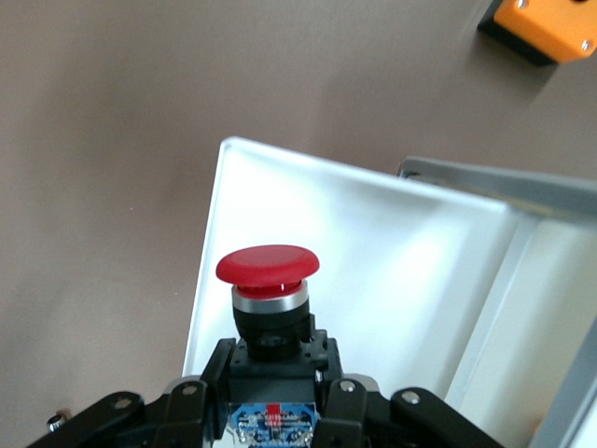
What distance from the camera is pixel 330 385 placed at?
0.12 metres

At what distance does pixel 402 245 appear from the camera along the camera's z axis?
9.50 inches

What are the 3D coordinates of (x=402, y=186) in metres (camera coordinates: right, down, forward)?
(0.062, -0.024, 0.221)

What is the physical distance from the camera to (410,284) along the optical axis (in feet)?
0.82

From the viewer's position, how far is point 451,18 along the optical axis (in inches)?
13.42

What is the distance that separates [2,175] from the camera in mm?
391

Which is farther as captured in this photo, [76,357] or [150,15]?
[76,357]

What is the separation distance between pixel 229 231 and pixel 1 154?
0.32 metres

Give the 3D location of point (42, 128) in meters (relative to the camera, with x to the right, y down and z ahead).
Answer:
(-0.272, -0.102, 0.377)

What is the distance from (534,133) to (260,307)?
0.37m

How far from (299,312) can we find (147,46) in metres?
0.34

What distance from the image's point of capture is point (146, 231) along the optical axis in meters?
0.41

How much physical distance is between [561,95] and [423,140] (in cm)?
13.9

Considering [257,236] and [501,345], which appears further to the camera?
[501,345]

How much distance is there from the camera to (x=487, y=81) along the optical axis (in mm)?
355

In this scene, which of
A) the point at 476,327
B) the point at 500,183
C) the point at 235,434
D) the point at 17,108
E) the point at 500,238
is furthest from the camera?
the point at 17,108

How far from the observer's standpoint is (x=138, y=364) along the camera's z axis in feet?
1.49

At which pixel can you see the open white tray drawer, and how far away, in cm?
[392,279], 24.9 cm
